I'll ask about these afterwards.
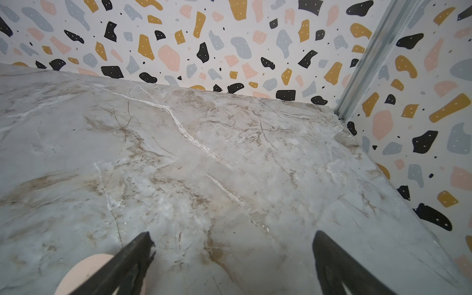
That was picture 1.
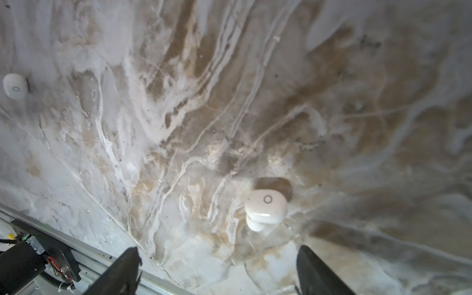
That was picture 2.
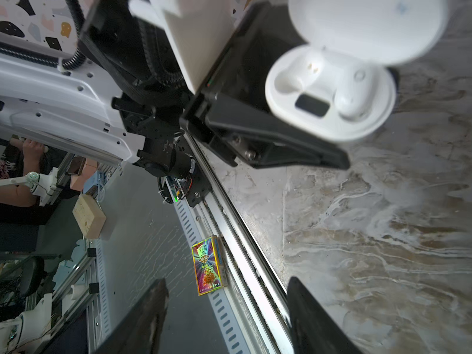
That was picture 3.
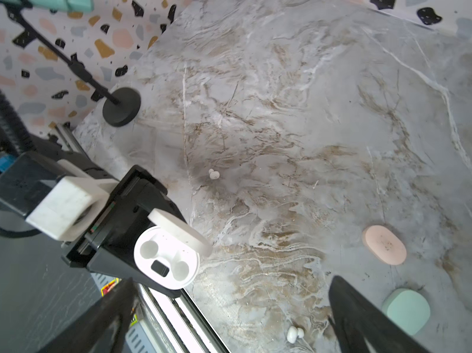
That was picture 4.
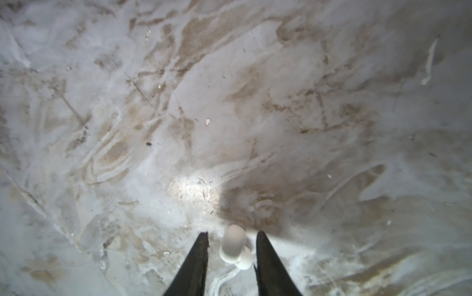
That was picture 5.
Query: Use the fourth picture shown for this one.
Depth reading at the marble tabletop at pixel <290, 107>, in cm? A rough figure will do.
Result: 44 centimeters
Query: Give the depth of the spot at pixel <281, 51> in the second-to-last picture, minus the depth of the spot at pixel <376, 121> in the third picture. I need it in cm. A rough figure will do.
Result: 40 centimeters
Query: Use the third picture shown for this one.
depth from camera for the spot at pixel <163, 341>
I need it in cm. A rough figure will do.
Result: 41 centimeters
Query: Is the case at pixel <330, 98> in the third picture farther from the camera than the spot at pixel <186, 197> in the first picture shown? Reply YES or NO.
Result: NO
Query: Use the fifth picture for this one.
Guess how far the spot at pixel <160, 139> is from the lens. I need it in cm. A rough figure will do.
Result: 11 centimeters
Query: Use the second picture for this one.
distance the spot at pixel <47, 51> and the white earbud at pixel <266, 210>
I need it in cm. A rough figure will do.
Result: 19 centimeters
